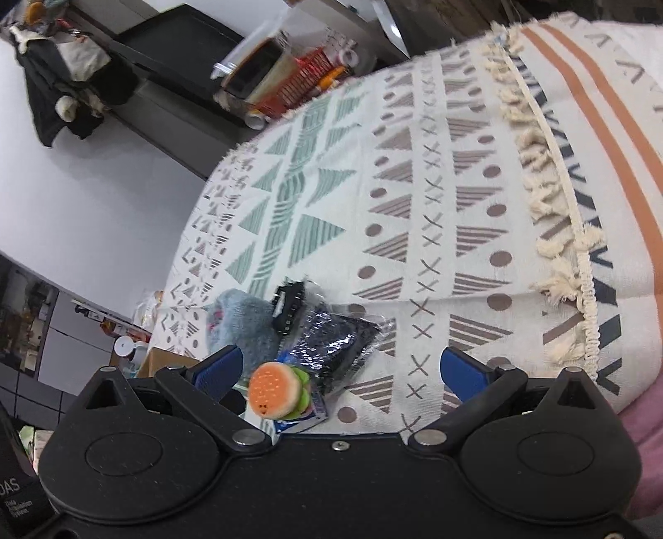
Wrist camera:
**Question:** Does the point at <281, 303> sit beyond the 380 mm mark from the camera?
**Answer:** No

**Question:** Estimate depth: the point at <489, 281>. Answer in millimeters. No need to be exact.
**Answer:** 208 mm

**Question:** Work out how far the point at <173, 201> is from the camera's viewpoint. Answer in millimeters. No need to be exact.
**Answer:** 1503 mm

